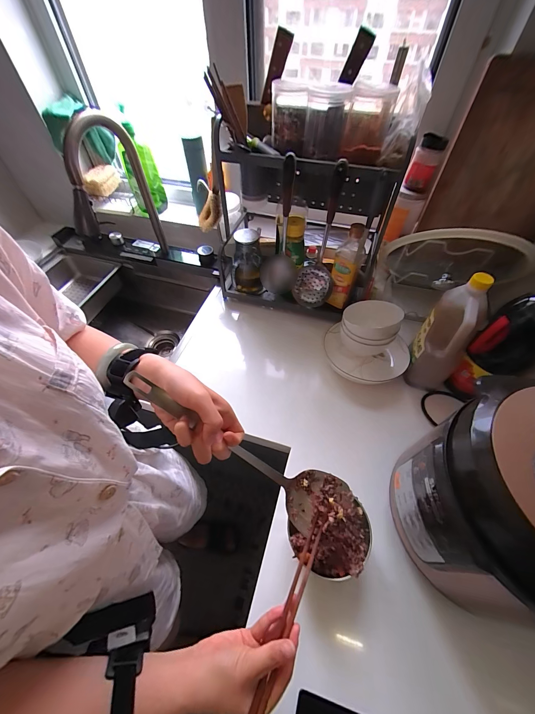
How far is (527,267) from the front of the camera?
623mm

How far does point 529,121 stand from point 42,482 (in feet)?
2.913

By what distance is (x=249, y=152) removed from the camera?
58.1 centimetres

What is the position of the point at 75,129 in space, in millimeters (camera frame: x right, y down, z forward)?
(-400, -475, 569)

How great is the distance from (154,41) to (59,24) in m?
0.231

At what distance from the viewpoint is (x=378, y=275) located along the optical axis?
2.505 ft

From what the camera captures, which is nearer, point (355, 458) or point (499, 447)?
point (499, 447)

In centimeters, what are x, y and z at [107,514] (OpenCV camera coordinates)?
(-16.6, 16.3, 28.3)

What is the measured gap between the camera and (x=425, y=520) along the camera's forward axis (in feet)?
1.169

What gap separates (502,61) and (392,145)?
19.4cm

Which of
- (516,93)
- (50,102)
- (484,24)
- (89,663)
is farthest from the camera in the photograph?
(50,102)

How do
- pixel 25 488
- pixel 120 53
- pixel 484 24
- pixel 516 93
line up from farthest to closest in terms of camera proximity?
pixel 120 53 > pixel 484 24 > pixel 516 93 > pixel 25 488

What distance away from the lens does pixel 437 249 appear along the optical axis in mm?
656

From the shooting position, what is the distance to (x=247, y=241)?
2.306ft

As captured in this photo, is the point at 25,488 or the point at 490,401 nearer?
the point at 25,488

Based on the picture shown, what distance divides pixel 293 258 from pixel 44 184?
0.941 metres

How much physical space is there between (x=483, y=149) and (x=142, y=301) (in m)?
1.094

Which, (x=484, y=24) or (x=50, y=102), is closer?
(x=484, y=24)

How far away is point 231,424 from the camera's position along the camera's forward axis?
0.350 metres

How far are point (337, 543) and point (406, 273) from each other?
0.657 meters

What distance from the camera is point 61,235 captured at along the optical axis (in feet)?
3.294

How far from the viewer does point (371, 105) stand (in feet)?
1.716

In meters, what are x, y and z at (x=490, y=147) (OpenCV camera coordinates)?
(0.441, -0.413, 0.539)
